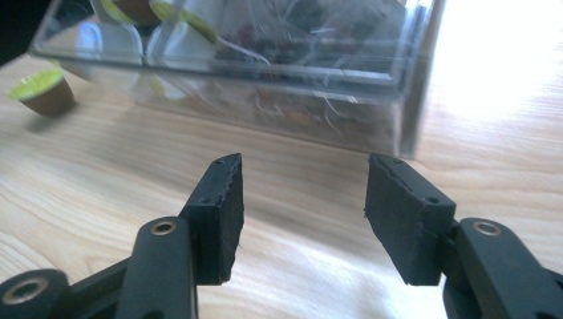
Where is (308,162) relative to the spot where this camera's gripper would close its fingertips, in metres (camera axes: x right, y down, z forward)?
(0.010, -0.004, 0.080)

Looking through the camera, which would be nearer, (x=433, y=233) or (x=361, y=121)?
(x=433, y=233)

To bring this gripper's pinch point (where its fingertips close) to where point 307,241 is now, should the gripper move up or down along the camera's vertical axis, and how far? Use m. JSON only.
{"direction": "down", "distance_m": 0.038}

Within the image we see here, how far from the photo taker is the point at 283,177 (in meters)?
0.188

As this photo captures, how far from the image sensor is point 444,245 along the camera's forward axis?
0.231 feet

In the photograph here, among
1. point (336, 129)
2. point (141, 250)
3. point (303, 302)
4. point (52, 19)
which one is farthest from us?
point (52, 19)

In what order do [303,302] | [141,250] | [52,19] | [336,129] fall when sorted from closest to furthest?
[141,250]
[303,302]
[336,129]
[52,19]

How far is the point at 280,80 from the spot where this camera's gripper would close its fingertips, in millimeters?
44

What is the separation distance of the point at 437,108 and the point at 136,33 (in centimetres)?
23.0

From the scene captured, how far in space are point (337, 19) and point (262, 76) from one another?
0.061m

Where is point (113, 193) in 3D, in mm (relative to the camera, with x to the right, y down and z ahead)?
(-122, 25, 209)

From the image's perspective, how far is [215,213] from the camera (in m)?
0.070

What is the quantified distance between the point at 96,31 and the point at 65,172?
11.6 cm

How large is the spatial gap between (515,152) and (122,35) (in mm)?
278

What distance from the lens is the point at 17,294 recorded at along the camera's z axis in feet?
0.170

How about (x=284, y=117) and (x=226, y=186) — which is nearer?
(x=226, y=186)

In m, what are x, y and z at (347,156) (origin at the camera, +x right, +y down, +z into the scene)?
(0.043, -0.002, 0.189)

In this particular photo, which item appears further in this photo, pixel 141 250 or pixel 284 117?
pixel 284 117

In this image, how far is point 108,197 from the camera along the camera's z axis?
0.679 feet

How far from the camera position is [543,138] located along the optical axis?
0.555 ft

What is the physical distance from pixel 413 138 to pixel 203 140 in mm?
151

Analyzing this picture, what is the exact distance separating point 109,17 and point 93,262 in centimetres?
18.2

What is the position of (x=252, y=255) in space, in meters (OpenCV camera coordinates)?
(-0.015, 0.052, 0.156)

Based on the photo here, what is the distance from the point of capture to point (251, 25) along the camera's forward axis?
0.167m

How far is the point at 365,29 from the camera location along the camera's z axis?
0.144m

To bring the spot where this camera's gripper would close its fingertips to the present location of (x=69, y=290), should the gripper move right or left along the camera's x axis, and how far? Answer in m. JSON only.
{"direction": "left", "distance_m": 0.050}

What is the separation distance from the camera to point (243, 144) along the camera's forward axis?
21.7 cm
